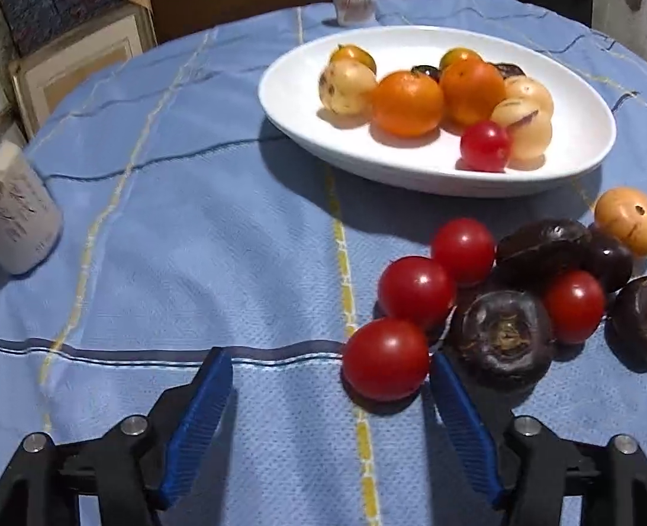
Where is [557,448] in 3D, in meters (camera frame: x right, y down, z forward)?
(0.051, 0.041, 0.060)

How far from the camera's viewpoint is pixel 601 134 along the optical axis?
17.2cm

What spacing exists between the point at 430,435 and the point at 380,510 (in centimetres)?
3.3

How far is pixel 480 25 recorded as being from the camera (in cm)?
40.4

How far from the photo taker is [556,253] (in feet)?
0.38

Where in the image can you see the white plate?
[287, 109]

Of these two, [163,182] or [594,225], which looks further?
[163,182]

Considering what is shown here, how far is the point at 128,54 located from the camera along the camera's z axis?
1.00 m

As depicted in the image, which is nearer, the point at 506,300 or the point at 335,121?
the point at 506,300

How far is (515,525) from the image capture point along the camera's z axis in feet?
0.14

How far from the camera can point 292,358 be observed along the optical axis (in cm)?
14.2

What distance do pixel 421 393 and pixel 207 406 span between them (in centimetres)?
7.7

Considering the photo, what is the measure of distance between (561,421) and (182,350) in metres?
0.16

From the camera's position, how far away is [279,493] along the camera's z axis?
0.355 ft

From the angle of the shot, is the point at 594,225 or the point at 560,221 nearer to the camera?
the point at 560,221

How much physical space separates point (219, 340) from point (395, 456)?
0.286ft

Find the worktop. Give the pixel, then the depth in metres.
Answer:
[215, 240], 0.190 metres

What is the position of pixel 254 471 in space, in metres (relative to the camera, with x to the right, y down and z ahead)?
(-0.025, 0.075, 0.114)

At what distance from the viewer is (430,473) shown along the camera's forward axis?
0.351 feet
